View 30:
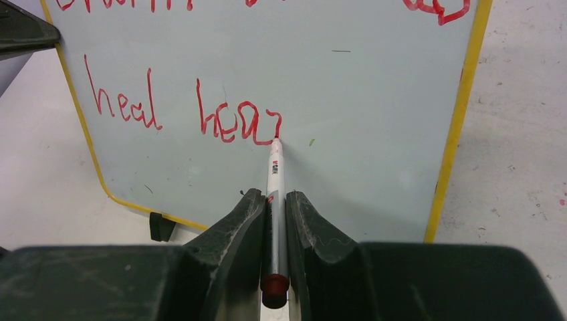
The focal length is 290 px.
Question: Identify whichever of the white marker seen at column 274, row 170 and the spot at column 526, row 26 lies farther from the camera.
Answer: the spot at column 526, row 26

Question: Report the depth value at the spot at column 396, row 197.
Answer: 19.3 centimetres

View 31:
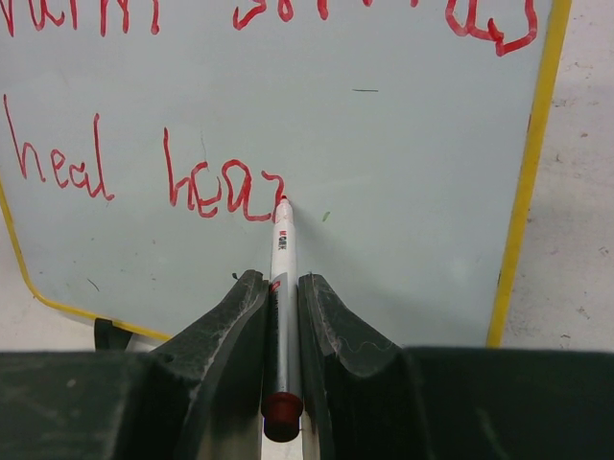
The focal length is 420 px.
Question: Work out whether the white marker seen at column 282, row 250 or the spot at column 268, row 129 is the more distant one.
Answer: the spot at column 268, row 129

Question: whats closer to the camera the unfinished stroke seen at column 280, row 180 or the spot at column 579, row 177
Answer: the unfinished stroke seen at column 280, row 180

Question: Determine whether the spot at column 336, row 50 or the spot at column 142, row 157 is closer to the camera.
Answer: the spot at column 336, row 50

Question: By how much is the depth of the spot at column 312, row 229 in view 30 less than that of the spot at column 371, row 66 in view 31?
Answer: 8.8 centimetres

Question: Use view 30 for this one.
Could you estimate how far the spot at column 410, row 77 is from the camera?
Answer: 16.2 centimetres

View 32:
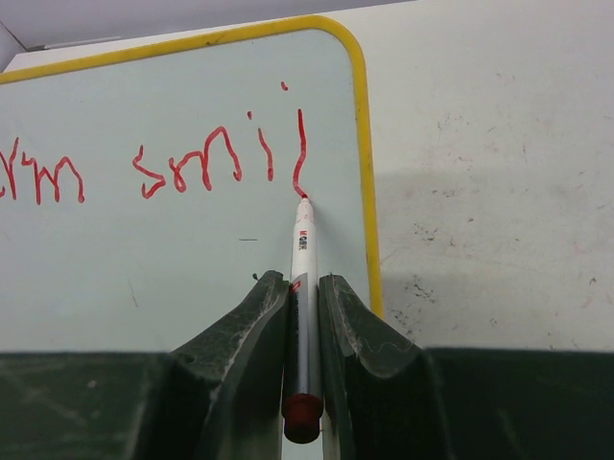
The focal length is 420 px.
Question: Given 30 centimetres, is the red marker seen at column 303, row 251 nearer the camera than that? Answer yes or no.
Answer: yes

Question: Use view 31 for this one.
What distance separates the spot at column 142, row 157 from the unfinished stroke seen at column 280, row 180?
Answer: 8.9 centimetres

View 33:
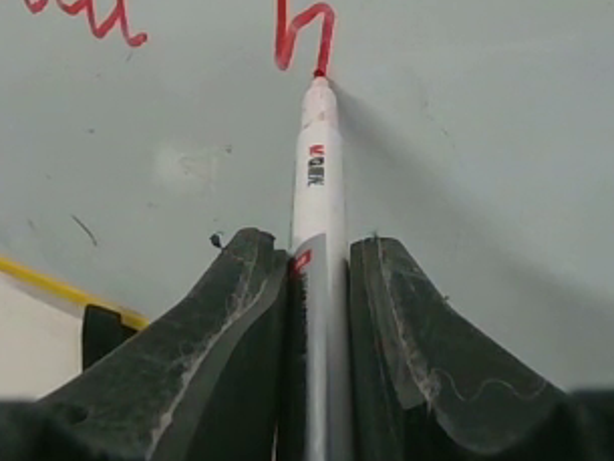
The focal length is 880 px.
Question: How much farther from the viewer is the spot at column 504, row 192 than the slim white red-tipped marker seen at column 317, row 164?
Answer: 2.6 centimetres

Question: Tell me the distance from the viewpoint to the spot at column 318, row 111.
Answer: 19.4 centimetres

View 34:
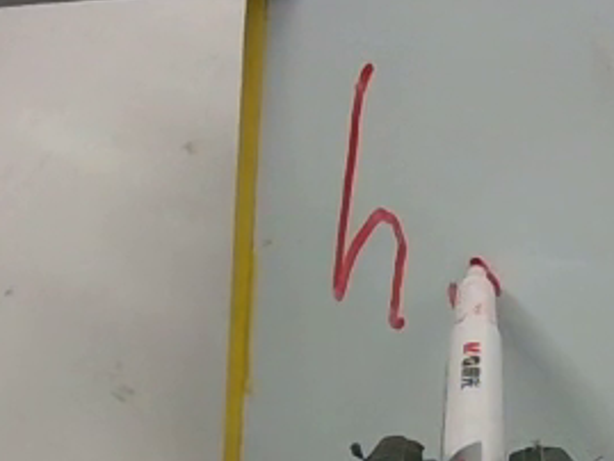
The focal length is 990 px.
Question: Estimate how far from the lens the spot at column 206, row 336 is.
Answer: 39.1 centimetres

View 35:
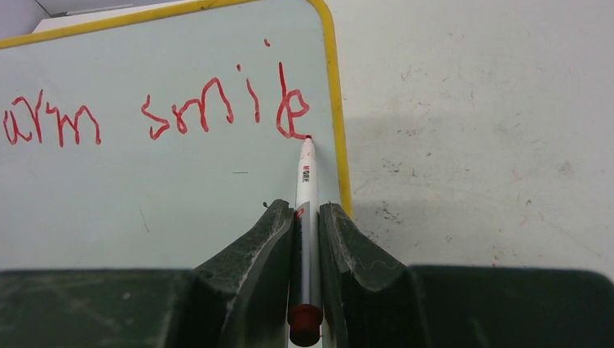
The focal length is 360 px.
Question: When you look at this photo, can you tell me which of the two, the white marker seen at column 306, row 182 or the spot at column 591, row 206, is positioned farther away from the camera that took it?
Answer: the spot at column 591, row 206

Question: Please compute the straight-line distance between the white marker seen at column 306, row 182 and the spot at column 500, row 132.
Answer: 31.0 centimetres

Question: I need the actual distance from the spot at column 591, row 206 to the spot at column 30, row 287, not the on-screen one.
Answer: 40.9 centimetres

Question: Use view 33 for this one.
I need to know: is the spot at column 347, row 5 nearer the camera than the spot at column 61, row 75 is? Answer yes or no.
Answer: yes

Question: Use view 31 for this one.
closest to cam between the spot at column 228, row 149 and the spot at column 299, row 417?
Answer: the spot at column 299, row 417

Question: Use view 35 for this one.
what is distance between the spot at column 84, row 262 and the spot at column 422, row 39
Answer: 46.6 centimetres

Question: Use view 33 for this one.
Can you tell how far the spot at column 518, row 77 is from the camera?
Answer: 18.3 centimetres

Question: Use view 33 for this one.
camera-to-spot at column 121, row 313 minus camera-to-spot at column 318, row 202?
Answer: 14.1 centimetres

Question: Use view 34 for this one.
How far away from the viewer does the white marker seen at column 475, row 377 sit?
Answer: 16.3 centimetres

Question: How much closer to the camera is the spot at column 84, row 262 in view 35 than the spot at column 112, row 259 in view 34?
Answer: 13.7 centimetres

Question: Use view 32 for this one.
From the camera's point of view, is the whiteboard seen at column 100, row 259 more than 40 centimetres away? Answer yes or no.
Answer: no

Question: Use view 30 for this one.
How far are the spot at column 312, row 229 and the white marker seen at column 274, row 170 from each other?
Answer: 8.2 centimetres

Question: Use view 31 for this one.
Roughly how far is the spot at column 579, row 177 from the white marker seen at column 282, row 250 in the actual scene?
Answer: 25.9 centimetres

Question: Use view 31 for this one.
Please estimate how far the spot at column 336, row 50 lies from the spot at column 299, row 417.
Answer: 14.7 centimetres

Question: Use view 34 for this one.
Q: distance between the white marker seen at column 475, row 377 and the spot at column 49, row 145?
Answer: 36.5 centimetres

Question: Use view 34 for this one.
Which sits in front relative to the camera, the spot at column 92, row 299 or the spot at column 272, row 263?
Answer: the spot at column 272, row 263

